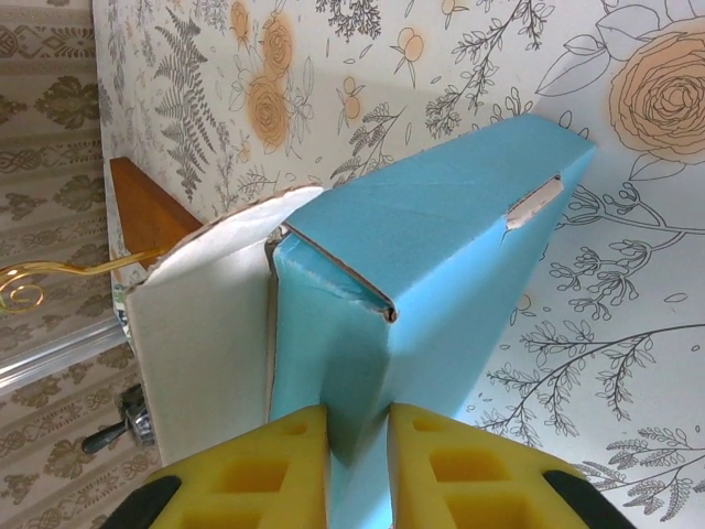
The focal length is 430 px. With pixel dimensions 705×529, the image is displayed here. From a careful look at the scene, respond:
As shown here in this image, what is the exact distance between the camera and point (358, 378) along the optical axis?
0.267ft

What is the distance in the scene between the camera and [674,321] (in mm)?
155

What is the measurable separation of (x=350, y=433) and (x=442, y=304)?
33 mm

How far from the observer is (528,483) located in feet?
0.198

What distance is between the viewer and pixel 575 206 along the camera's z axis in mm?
165

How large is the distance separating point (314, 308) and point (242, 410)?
1.73 inches

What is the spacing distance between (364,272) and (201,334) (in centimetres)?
3.7

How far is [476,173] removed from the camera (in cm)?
11.5

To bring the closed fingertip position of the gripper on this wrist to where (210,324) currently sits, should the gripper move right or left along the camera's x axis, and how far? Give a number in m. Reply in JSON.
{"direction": "left", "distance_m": 0.030}

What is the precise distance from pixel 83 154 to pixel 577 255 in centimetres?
58.6

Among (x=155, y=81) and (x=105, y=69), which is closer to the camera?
(x=155, y=81)

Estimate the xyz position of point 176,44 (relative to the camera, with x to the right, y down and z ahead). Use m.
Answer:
(-0.137, -0.169, 0.327)

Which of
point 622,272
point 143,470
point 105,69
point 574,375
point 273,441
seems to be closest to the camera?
point 273,441

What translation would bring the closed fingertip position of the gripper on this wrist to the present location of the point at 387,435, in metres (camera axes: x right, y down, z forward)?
(0.006, 0.002, 0.000)

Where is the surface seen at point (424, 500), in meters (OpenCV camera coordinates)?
(0.009, 0.032, 0.057)

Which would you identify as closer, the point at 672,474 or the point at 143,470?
the point at 672,474

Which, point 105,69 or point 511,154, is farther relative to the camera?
point 105,69

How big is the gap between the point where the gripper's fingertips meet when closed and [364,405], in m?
0.013

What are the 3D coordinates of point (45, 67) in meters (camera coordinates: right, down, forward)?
(-0.320, -0.203, 0.439)

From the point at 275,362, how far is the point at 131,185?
42.1cm

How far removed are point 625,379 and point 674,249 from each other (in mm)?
59

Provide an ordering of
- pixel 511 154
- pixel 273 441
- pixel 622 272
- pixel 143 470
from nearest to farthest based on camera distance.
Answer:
pixel 273 441
pixel 511 154
pixel 622 272
pixel 143 470

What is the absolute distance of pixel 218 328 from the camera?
3.50 inches

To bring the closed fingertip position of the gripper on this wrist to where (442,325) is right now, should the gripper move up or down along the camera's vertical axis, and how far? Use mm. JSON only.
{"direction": "up", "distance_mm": 21}

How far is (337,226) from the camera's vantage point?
8.5cm

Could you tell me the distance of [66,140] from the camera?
0.512m

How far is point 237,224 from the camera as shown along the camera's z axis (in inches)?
3.11
